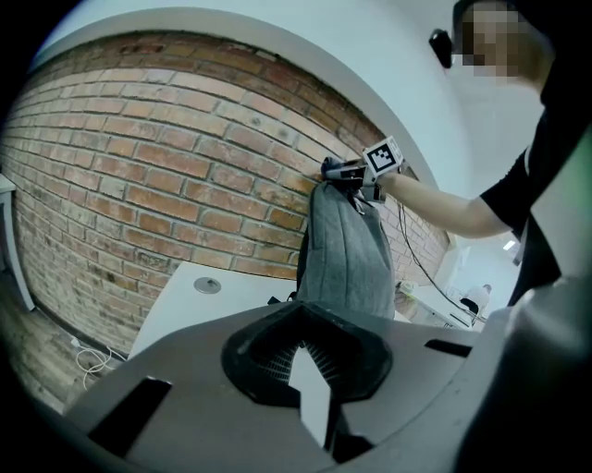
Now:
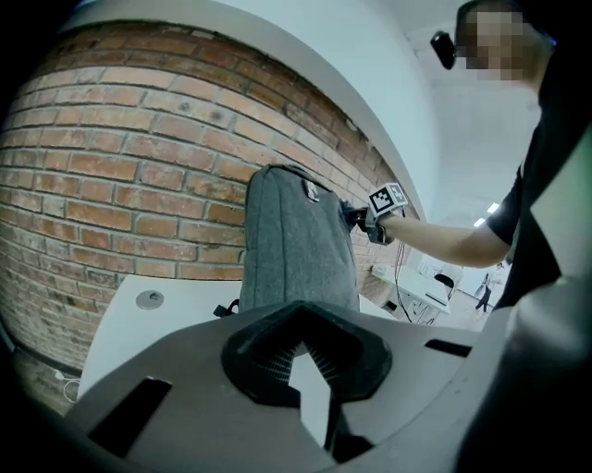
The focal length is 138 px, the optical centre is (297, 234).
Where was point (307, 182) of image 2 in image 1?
[354, 198]
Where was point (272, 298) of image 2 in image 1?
[337, 288]
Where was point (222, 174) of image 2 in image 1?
[285, 184]
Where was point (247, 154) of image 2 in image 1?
[306, 170]
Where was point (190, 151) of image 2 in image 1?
[260, 161]
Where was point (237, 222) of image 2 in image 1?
[292, 226]
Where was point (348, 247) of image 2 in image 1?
[389, 255]
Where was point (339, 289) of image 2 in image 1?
[383, 288]
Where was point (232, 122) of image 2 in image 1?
[296, 140]
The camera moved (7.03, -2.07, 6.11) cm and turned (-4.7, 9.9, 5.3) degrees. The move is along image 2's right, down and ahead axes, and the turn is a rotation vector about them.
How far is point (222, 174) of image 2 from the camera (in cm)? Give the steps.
In image 1: (285, 184)
Lens distortion: too large to triangulate
Estimated depth ≈ 30.5 cm
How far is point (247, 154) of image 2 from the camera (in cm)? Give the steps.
In image 1: (306, 170)
Lens distortion: too large to triangulate
Estimated depth ≈ 32.3 cm
